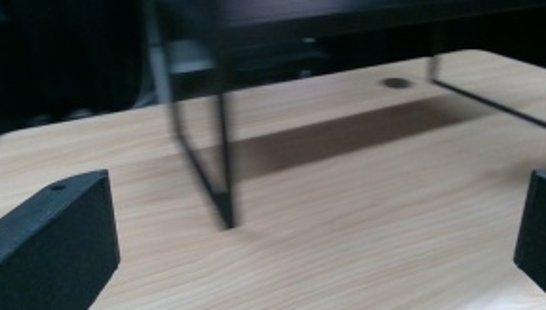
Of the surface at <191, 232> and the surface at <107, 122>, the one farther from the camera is the surface at <107, 122>.
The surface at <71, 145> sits 48.4 cm from the camera.
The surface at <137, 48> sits 193.3 cm from the camera.
